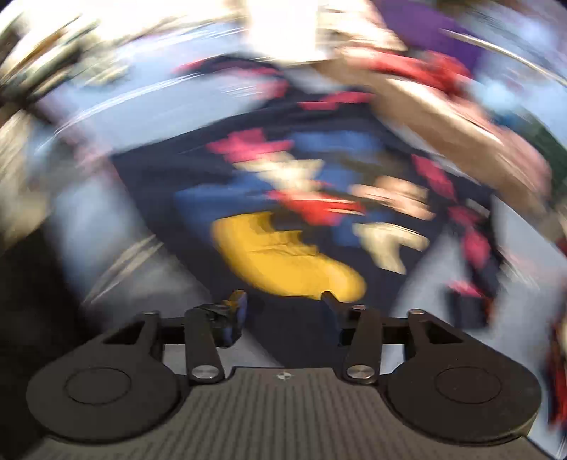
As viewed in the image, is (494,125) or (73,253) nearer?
(73,253)

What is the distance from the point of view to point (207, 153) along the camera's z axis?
38.3cm

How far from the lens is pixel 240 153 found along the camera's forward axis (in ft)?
1.286

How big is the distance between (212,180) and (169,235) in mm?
105

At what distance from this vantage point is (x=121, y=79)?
499 mm

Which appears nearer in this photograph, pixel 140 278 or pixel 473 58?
pixel 140 278

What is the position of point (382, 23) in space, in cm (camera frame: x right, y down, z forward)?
(74.6, -166.8, 147.9)

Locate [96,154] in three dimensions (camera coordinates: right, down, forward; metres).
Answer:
(-0.316, -0.132, 0.337)

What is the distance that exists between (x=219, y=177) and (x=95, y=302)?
232 mm

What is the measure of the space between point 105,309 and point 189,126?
34.2 cm

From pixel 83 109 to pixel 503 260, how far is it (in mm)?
905

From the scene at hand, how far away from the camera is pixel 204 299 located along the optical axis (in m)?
0.252

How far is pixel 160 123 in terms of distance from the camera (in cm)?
41.4

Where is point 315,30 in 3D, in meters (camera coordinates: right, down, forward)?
(0.143, -1.035, 1.036)

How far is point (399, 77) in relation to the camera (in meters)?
1.026

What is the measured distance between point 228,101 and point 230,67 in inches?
7.66

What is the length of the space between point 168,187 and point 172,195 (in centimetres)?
2.0

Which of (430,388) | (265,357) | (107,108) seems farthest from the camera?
(107,108)

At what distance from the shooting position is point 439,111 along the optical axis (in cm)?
94.2

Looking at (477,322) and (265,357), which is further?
(477,322)

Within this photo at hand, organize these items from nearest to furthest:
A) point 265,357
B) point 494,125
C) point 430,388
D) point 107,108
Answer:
point 430,388 → point 265,357 → point 107,108 → point 494,125

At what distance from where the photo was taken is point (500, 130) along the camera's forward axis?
104.7cm

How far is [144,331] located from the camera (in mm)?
71
